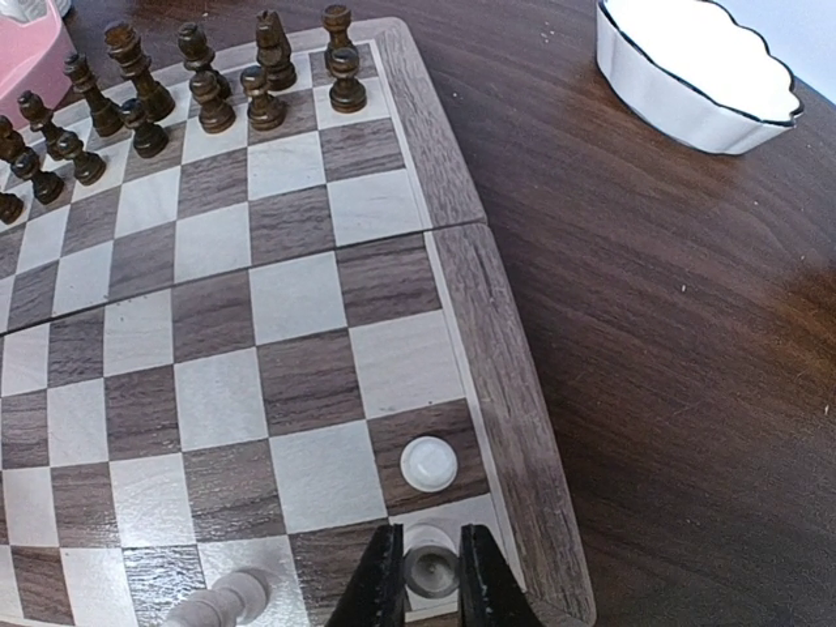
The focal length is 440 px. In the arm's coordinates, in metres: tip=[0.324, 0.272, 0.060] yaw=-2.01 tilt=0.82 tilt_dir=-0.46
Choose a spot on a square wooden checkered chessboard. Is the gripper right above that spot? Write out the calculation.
Square wooden checkered chessboard: pixel (237, 323)
Where the gripper would land: (431, 547)
Error right in the image ≈ -0.062 m
Error up in the image ≈ 0.065 m
Image right, in the arm's axes = (cos(yaw), sin(yaw)) = (cos(-2.01), sin(-2.01)) = (-0.425, -0.905)
Image up, in the arm's axes = (-sin(yaw), cos(yaw)) = (0.905, -0.425)
Move = error right × image right + error up × image up = -0.062 × (-0.425, -0.905) + 0.065 × (0.905, -0.425) = (0.085, 0.028) m
New position = tip + move = (0.324, 0.272) + (0.085, 0.028) = (0.409, 0.300) m
Length of the move = √(0.085² + 0.028²) = 0.089 m
Lined up (within 0.02 m)? 0.089 ≥ 0.02, so no
